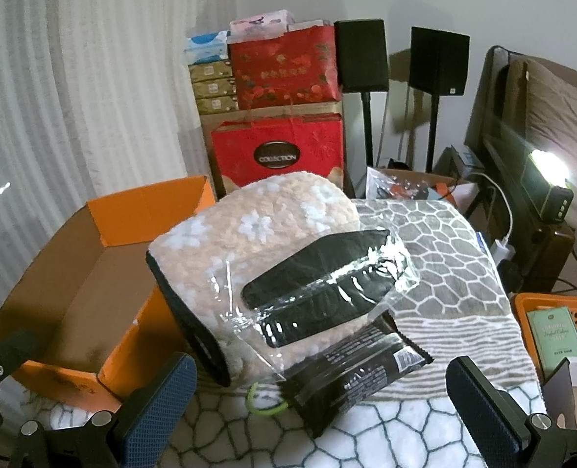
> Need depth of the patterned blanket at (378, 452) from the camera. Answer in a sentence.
Relative to the camera, the patterned blanket at (378, 452) sits at a depth of 0.174 meters.
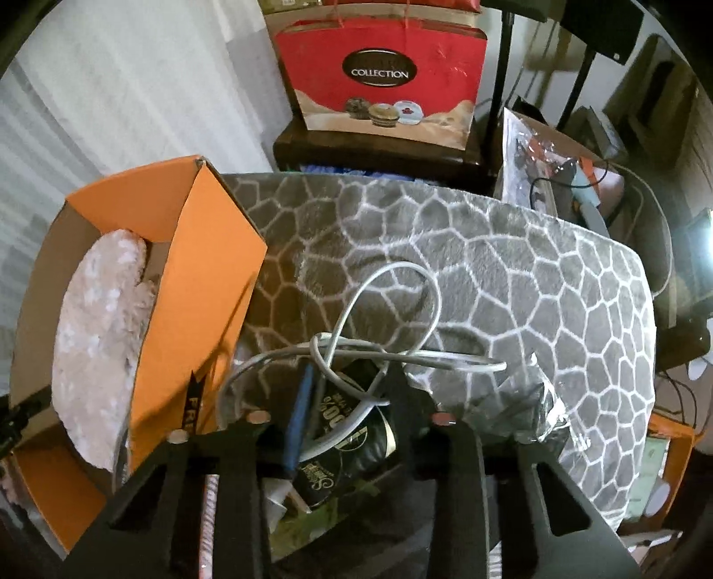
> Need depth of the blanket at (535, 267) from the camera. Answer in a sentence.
Relative to the camera, the blanket at (535, 267) sits at a depth of 0.168 meters.
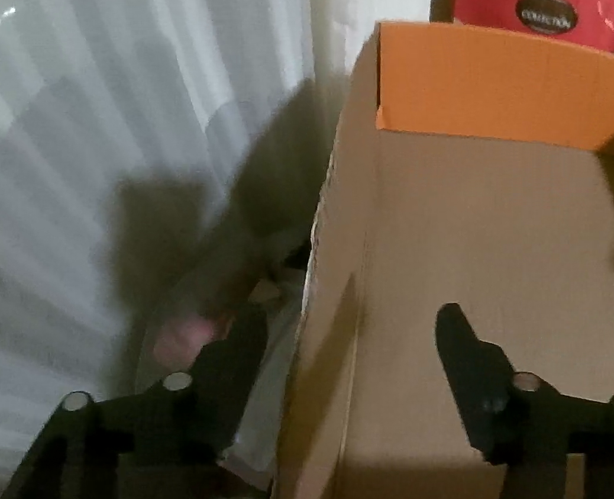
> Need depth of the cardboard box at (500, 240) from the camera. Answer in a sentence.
Relative to the camera, the cardboard box at (500, 240) sits at a depth of 0.210 meters.
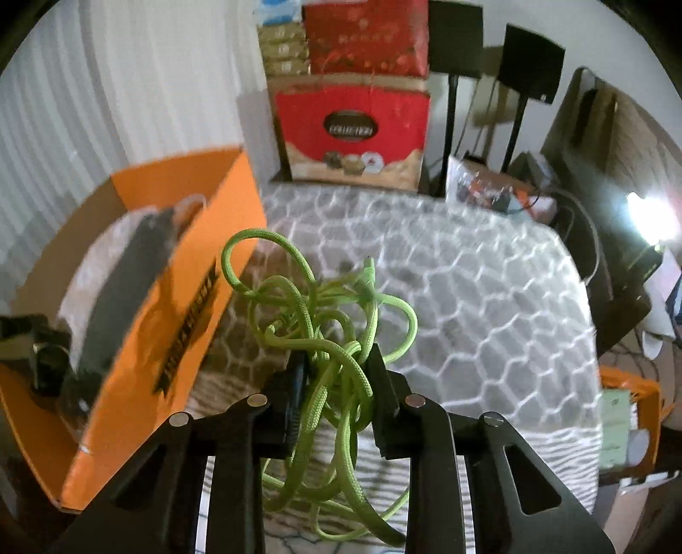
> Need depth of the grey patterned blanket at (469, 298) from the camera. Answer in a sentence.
Relative to the camera, the grey patterned blanket at (469, 298) sits at a depth of 0.203 meters.
